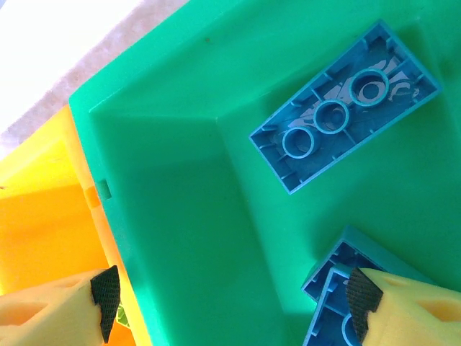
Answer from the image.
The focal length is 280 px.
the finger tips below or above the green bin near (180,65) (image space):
Below.
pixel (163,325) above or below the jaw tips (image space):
Below.
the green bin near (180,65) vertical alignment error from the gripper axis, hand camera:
Up: 65 mm.
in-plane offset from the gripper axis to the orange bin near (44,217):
Left: 126 mm, down: 35 mm.
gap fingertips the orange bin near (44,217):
160 mm.
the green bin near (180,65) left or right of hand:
Left.
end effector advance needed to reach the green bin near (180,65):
34 mm.
